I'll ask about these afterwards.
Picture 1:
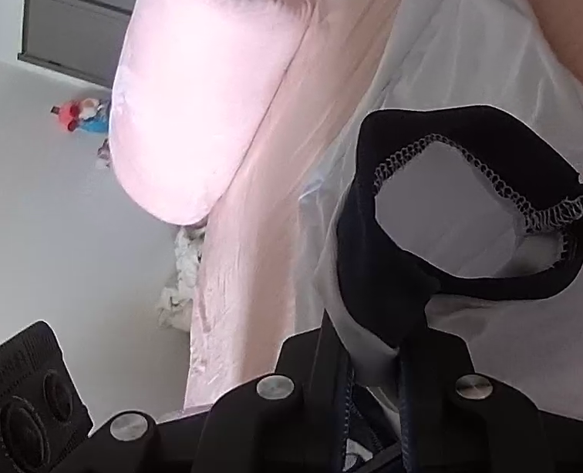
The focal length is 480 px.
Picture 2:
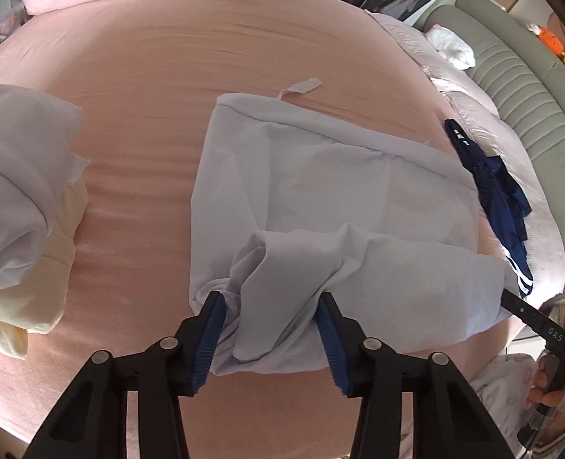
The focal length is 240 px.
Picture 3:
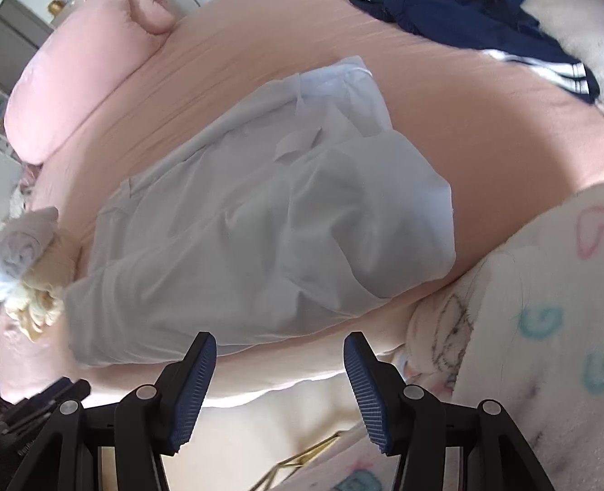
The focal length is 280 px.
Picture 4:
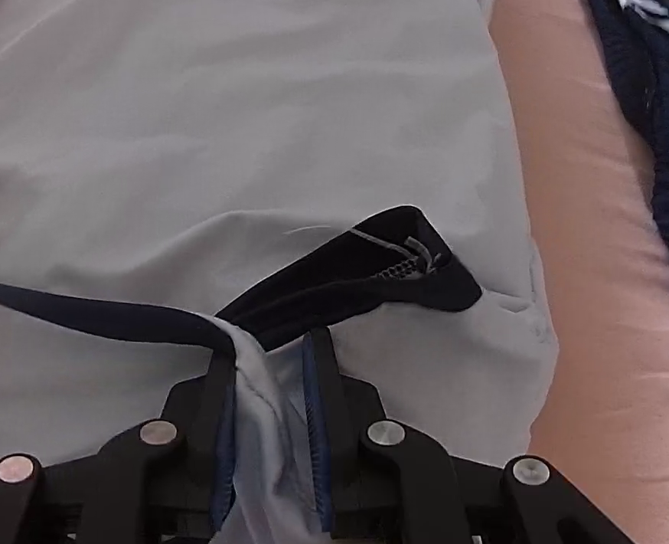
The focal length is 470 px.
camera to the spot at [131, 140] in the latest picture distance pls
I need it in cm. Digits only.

16.0

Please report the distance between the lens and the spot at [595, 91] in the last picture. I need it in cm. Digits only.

21.2

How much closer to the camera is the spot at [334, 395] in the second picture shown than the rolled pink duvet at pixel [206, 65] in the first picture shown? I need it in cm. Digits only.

78.0

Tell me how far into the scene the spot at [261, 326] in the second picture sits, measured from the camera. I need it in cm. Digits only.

11.5

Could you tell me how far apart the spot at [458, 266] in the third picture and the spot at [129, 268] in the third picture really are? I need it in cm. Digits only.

23.3

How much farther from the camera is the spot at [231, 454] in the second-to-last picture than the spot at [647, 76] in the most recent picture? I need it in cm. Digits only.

38.6

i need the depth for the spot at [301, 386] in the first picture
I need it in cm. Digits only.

8.8

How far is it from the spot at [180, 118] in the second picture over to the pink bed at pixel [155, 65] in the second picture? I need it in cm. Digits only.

12.4

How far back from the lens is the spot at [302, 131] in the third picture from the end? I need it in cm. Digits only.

22.5

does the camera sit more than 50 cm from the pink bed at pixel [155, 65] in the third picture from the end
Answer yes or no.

No.

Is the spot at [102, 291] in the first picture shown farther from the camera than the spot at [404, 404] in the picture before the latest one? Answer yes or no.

Yes.

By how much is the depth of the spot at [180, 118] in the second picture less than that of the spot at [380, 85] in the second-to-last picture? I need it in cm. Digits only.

4.1

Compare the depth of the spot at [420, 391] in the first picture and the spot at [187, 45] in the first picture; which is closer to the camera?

spot at [420, 391] in the first picture

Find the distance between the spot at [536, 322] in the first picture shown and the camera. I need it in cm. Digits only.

14.2

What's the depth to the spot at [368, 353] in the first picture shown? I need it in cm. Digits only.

10.0

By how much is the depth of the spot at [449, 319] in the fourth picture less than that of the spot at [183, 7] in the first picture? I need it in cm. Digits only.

71.1

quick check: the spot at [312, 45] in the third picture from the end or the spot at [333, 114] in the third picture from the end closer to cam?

spot at [333, 114] in the third picture from the end

